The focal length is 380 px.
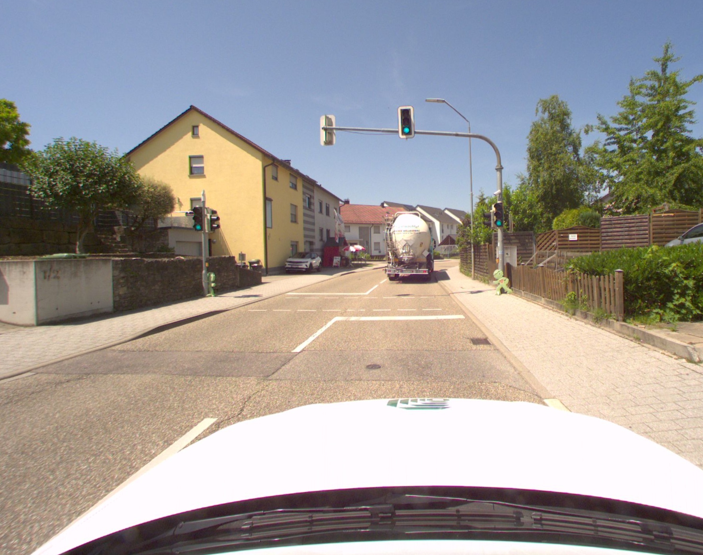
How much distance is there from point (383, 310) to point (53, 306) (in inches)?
282

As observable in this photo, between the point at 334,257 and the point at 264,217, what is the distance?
12429mm

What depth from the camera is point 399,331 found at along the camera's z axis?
7805 mm

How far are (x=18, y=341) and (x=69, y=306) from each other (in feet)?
6.34

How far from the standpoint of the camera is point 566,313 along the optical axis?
7632 mm

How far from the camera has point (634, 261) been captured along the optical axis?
598 cm

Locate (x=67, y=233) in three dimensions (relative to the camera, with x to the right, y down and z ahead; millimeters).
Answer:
(-10031, -1648, 15696)

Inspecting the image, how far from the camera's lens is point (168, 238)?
20686mm

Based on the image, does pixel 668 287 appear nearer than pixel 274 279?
Yes

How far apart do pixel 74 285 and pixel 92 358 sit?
12.5 feet

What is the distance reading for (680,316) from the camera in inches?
220

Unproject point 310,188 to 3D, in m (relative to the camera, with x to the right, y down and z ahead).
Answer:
(-3.46, -8.17, 36.04)

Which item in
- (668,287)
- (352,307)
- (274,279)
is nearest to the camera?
(668,287)

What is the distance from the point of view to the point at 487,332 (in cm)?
709

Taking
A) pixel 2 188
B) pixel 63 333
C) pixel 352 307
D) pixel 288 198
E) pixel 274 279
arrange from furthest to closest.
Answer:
pixel 288 198, pixel 274 279, pixel 2 188, pixel 352 307, pixel 63 333

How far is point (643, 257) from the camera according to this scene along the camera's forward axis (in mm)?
6008

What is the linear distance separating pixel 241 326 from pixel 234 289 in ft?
27.9

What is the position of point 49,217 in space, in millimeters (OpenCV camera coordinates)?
(-10491, -2175, 15487)

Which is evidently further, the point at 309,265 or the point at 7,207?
the point at 309,265

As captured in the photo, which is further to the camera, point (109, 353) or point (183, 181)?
point (183, 181)

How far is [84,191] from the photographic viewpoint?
12924 mm

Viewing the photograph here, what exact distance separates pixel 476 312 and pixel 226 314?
6542 millimetres

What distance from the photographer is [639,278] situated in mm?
5810
